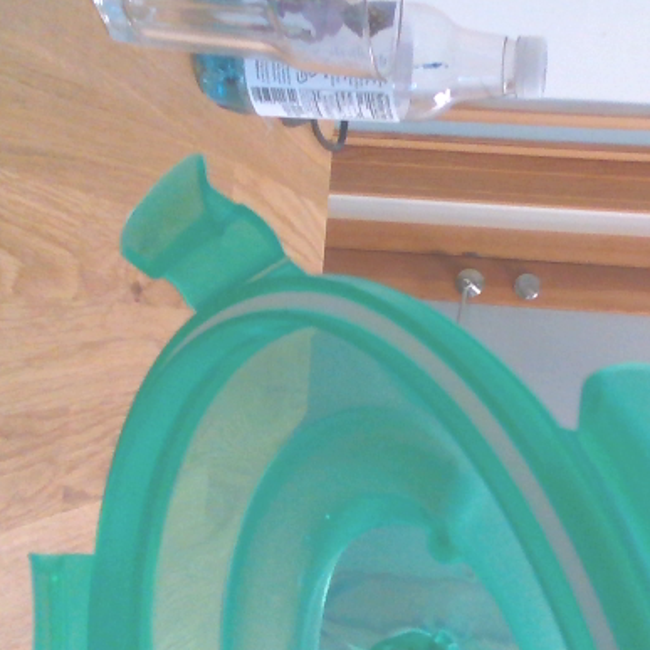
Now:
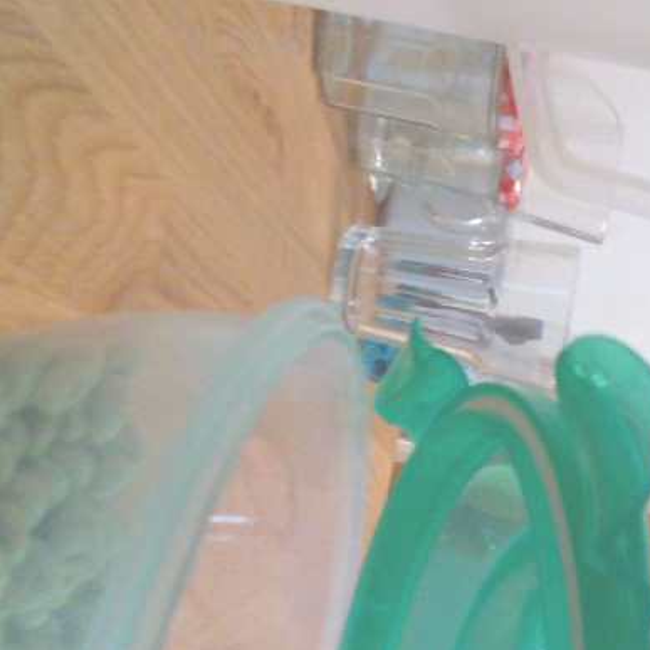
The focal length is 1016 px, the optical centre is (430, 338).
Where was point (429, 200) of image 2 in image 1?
out of view
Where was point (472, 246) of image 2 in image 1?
out of view
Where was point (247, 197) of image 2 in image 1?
out of view
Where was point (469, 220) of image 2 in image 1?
out of view
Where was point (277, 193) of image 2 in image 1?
out of view
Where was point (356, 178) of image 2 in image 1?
out of view
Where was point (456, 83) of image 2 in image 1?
out of view
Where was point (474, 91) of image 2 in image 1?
out of view
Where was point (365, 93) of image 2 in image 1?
out of view
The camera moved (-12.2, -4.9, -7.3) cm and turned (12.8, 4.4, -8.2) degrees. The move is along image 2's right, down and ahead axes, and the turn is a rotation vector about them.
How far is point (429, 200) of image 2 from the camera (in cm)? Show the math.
Same point in image 1: out of view, so can't triangulate
Depth ≈ 62.0 cm
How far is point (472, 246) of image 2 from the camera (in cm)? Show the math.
Same point in image 1: out of view, so can't triangulate
Depth ≈ 58.6 cm
